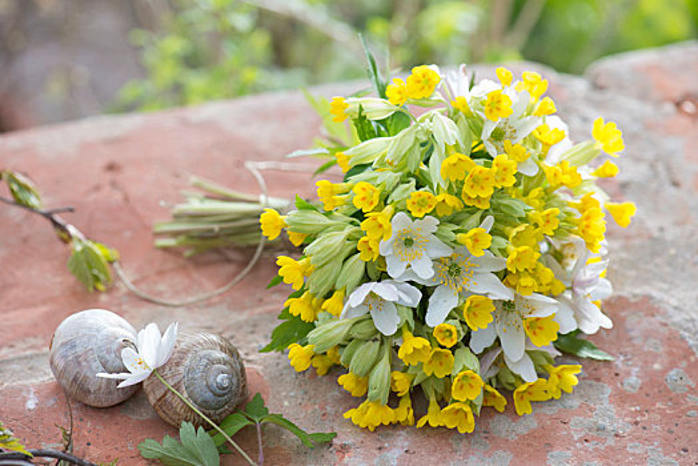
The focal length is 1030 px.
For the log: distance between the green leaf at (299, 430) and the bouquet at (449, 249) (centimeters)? Roughly 8.5cm
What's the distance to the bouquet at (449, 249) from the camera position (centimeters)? Roughly 37.1cm
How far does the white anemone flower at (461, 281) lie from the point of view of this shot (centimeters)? Roughly 37.3cm
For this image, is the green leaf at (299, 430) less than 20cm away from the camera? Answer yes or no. No
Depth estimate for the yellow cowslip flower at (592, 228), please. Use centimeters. Roughly 38.4cm
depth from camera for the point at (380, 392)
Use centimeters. Roughly 37.3cm
